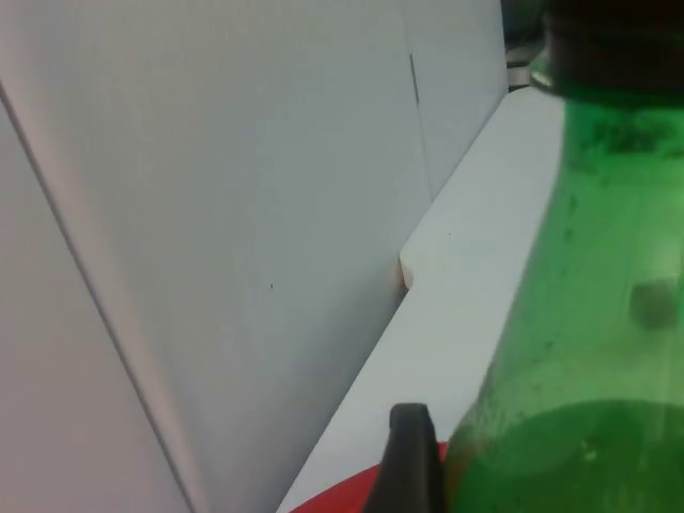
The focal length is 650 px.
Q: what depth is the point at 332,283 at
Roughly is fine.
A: 45 centimeters.
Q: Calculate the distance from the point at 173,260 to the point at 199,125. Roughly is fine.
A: 7 centimeters.
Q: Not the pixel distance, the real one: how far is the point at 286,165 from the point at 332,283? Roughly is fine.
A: 10 centimeters.
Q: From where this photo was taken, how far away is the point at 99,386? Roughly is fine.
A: 26 centimeters.
